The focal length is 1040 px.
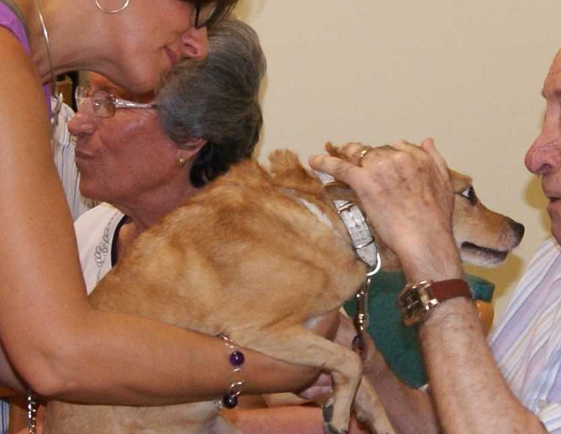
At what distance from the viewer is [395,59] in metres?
2.80

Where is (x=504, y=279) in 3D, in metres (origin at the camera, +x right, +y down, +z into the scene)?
(0.63, 0.18, 2.97)

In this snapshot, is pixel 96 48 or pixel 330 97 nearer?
pixel 96 48

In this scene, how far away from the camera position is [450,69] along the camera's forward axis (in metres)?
2.81

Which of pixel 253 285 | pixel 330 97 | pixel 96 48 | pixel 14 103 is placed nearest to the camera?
pixel 14 103

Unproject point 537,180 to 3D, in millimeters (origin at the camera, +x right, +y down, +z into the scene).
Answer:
(697, -99, 2847)

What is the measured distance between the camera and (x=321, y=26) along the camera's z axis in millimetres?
2757

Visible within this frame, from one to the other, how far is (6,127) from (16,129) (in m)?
0.01

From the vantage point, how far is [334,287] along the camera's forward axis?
5.99ft

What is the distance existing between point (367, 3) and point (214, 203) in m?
1.09

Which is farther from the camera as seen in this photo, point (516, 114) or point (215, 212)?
point (516, 114)

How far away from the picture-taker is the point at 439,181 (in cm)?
163

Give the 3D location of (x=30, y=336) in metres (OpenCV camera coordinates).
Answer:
(-0.28, 0.14, 1.17)

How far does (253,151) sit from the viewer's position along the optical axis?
2305 mm

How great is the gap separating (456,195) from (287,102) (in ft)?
2.86

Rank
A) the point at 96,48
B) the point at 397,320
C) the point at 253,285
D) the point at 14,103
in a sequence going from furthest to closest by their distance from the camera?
the point at 397,320 > the point at 253,285 > the point at 96,48 > the point at 14,103

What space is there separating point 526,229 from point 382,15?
2.31 ft

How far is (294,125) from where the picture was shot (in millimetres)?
2793

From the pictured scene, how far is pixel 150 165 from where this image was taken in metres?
2.20

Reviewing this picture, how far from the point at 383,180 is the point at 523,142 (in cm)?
136

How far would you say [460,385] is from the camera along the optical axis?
56.3 inches

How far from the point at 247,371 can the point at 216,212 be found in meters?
0.45
